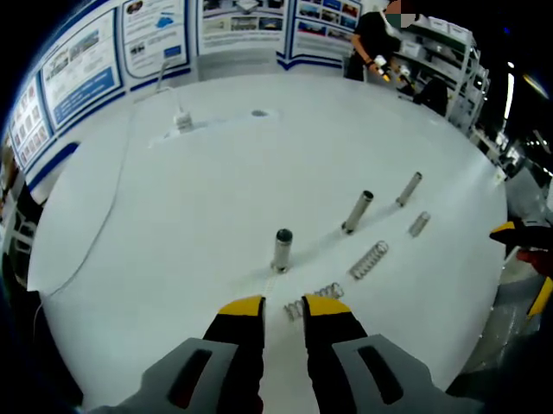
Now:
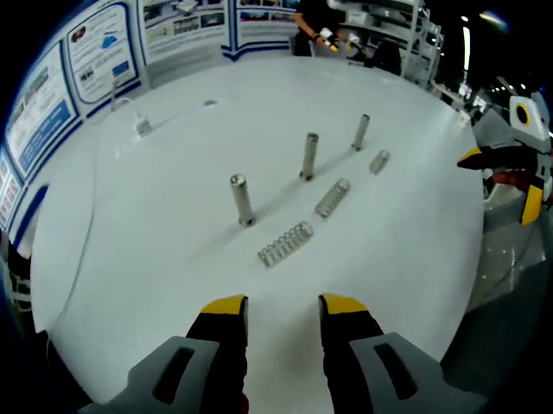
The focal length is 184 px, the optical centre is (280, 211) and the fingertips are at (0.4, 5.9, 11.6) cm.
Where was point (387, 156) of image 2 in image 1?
[428, 218]
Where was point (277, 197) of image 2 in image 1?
[315, 246]
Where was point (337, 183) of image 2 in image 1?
[376, 245]
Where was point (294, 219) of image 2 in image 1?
[327, 276]
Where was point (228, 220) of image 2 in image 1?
[260, 260]
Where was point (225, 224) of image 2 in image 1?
[256, 264]
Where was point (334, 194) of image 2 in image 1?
[372, 256]
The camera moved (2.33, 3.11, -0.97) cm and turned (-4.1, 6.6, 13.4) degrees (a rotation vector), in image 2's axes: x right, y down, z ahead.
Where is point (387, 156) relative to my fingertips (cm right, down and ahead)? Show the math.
In image 1: (428, 218)
Lens distortion: too large to triangulate
Estimated depth ≈ 23.3 cm
Right of the camera ≈ 16.1 cm
Down from the camera ≈ -8.2 cm
Offset = (right, down, depth) − fingertips = (16.1, -8.2, 23.3) − (0.4, 5.9, 11.6) = (15.7, -14.1, 11.7) cm
Between the fingers? no
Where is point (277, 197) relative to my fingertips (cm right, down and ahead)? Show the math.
In image 1: (315, 246)
Lens distortion: small
With the camera's turn undone = (315, 246) rotated by (4.1, -6.6, -13.4) degrees = (299, 226)
Shift in y = 226 − 197 = 29 px
Pixels from centre = 226 − 211 = 15 px
Depth = (focal length × move down − pixels from centre × move ahead) / shift = (184 × 3.11 − 15 × (-0.97)) / 29 = (572.24 − (-14.55)) / 29 = 586.79 / 29 = 20.2 cm
Right of the camera = (x − centre x) × depth / focal length = (277 − 280) × 20.2 / 184 = -0.3 cm
Down from the camera = (y − centre y) × depth / focal length = (197 − 211) × 20.2 / 184 = -1.5 cm
Offset = (right, down, depth) − fingertips = (-0.3, -1.5, 20.2) − (0.4, 5.9, 11.6) = (-0.7, -7.4, 8.6) cm
Between the fingers? no
